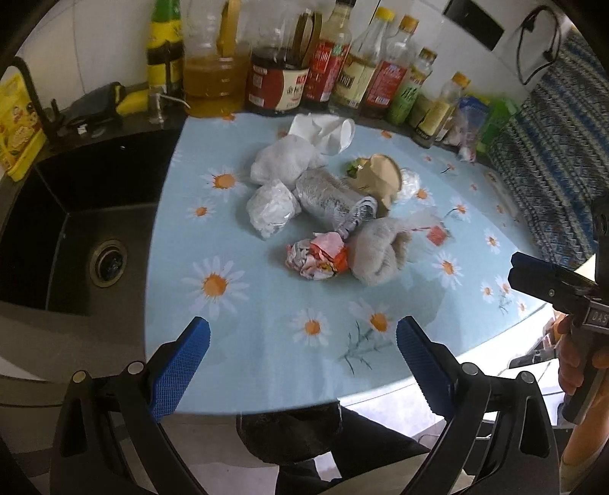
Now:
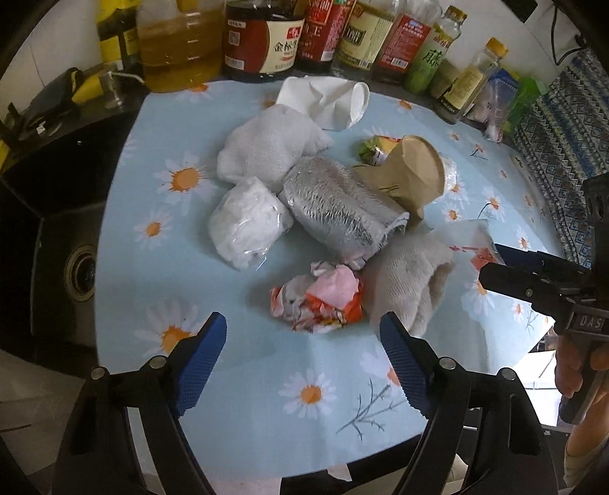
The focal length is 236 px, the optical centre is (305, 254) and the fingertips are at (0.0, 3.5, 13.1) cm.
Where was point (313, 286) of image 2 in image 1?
[314, 240]
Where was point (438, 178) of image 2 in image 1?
[398, 180]
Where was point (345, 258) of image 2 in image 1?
[334, 226]
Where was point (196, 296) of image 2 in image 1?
[232, 255]
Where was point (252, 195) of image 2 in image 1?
[277, 188]
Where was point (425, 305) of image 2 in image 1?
[390, 259]
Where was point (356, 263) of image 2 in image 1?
[342, 231]
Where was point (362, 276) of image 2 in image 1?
[348, 243]
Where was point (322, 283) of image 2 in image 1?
[320, 239]
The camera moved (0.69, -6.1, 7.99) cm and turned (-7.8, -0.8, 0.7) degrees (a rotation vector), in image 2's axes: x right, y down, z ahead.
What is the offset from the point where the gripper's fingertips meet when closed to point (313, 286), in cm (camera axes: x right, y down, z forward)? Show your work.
Same point in image 1: (314, 240)
Lens distortion: small
Without the rotation = (314, 240) rotated by (7.8, 0.8, -0.7) degrees = (317, 207)
Parallax in y = 207 - 286 = -79 px
Pixels from centre = 207 - 254 = -47 px
Depth = (focal length * move down - pixels from centre * move ahead) / parallax = (236 * (-6.1) - (-47) * 7.99) / (-79) = (-1439.6 - (-375.53)) / (-79) = -1064.07 / (-79) = 13.5 cm
Right of the camera = (x - centre x) * depth / focal length = (313 - 305) * 13.5 / 236 = 0.5 cm
Down from the camera = (y - centre y) * depth / focal length = (286 - 254) * 13.5 / 236 = 1.8 cm
Offset = (right, down, depth) - fingertips = (0.5, 1.8, 13.5) - (0.0, 3.5, 13.1) = (0.5, -1.7, 0.4) cm
Between the fingers? maybe
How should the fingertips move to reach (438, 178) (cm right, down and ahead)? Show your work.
Same point in image 1: (398, 180)
Lens distortion: noticeable, but triangulation still works here
Without the rotation = (398, 180) rotated by (7.8, 0.8, -0.7) degrees = (406, 141)
Parallax in y = 141 - 178 = -37 px
Pixels from centre = 141 - 254 = -113 px
Depth = (focal length * move down - pixels from centre * move ahead) / parallax = (236 * (-6.1) - (-113) * 7.99) / (-37) = (-1439.6 - (-902.87)) / (-37) = -536.73 / (-37) = 14.5 cm
Right of the camera ~ 9.7 cm
Down from the camera ~ -5.6 cm
Offset = (right, down, depth) - fingertips = (9.7, -5.6, 14.5) - (0.0, 3.5, 13.1) = (9.7, -9.1, 1.4) cm
Between the fingers? no
